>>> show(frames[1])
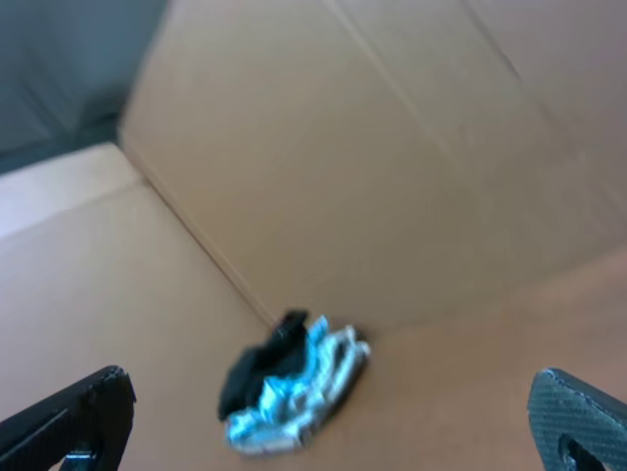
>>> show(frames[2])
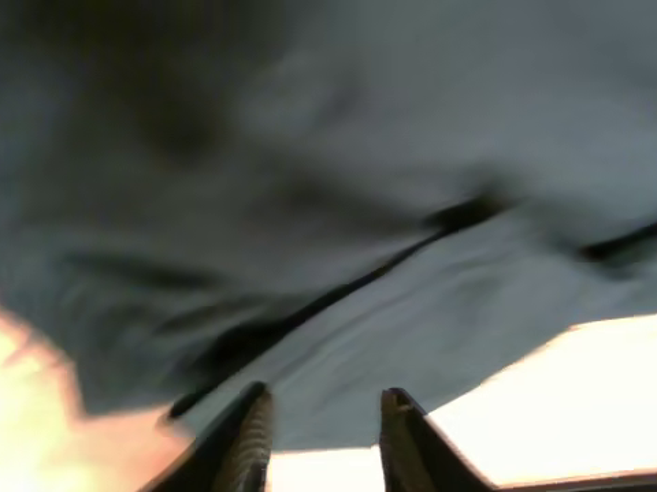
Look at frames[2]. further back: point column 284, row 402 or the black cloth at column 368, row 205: point column 284, row 402
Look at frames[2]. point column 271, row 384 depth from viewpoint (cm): 23.1
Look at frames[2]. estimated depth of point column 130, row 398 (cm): 22.6
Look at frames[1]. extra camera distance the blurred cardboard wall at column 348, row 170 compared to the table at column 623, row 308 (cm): 29.5
